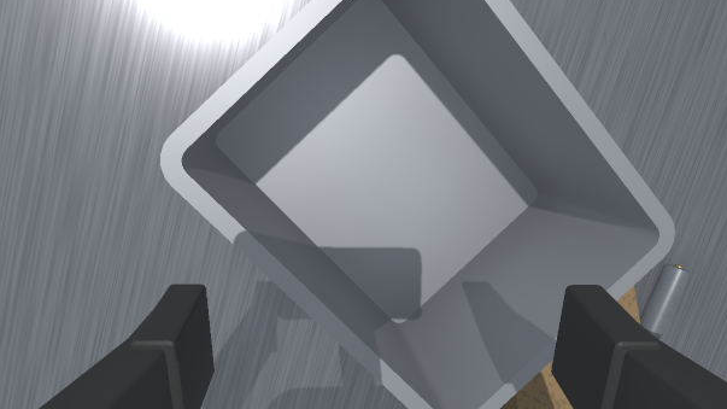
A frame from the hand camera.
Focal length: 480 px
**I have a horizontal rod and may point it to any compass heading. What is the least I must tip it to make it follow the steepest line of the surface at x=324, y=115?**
0 deg

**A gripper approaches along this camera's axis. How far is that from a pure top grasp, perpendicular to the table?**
16 deg

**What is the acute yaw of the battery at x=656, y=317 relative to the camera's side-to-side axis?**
70 deg

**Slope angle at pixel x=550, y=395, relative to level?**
23 deg

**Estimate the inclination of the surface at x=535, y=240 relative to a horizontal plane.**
90 deg

